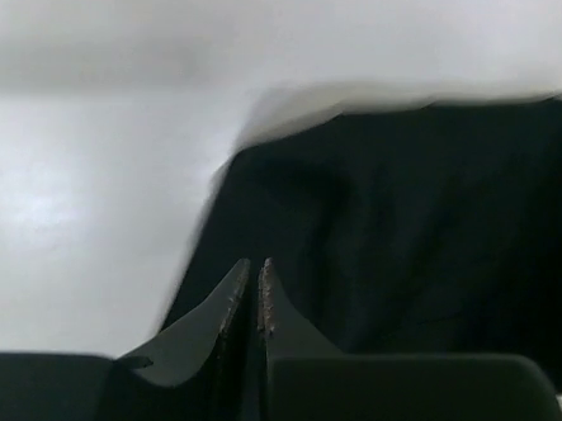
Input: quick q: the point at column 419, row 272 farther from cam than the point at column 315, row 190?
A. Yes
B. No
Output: A
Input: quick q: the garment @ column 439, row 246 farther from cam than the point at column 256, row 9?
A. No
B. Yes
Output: B
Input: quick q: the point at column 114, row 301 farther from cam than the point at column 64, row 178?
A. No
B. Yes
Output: B
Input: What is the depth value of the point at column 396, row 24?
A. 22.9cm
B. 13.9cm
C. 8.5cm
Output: A
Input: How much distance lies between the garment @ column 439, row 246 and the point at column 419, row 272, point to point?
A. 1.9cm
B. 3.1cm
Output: A
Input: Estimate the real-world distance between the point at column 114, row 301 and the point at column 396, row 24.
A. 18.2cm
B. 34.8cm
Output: A
